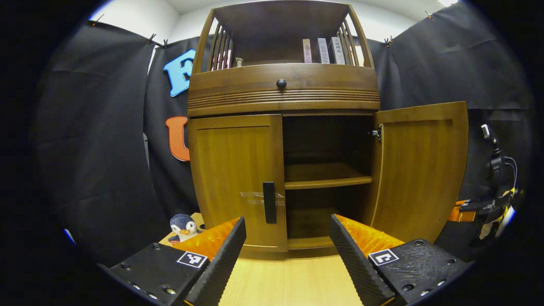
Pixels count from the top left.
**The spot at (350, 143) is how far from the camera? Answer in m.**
about 0.617 m

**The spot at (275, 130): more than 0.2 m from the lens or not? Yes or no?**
yes

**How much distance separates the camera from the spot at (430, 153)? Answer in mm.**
about 213 mm

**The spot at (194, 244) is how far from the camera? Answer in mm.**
about 95 mm

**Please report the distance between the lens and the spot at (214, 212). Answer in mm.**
about 470 mm

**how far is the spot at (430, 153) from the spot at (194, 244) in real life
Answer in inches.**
about 15.1 in

